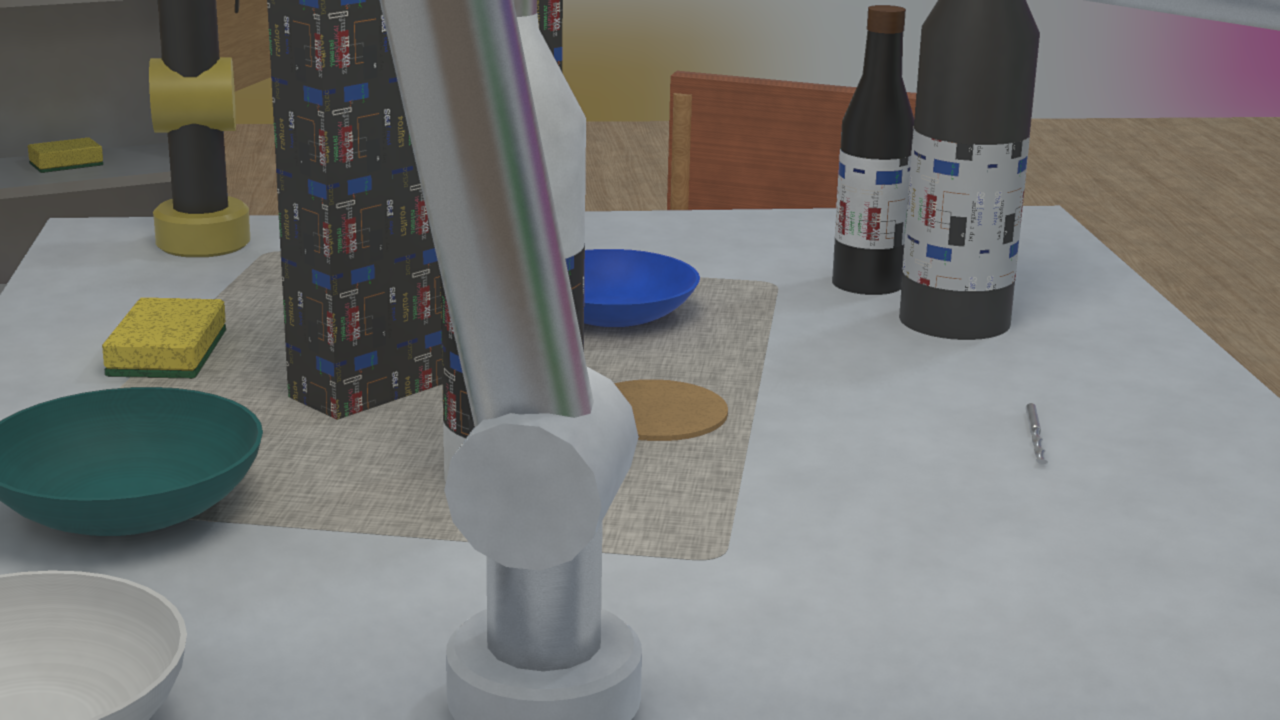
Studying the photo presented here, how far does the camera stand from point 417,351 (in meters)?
1.279

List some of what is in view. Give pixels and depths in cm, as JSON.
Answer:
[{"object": "sponge", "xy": [165, 338], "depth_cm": 130.8}]

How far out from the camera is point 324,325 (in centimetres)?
122.3

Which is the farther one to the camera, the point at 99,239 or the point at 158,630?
the point at 99,239

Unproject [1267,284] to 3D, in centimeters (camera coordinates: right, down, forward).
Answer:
(154.8, -18.6, 450.6)

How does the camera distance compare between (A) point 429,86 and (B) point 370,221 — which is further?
(B) point 370,221

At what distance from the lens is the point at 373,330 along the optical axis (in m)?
1.244

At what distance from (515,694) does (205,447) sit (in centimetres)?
37.7

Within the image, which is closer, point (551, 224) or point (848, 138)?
point (551, 224)

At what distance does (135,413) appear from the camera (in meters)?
1.170

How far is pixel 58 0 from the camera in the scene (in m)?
2.820

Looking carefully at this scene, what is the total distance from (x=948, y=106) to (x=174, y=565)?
0.660 metres

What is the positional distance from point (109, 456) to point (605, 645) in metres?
0.414

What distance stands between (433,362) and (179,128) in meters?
0.395

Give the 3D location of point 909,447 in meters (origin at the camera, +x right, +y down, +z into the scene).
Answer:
(0.180, 0.058, 1.221)

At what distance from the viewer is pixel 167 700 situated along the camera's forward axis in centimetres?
91.2

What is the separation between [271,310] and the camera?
144.3cm

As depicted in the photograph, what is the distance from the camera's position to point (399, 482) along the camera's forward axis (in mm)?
1152
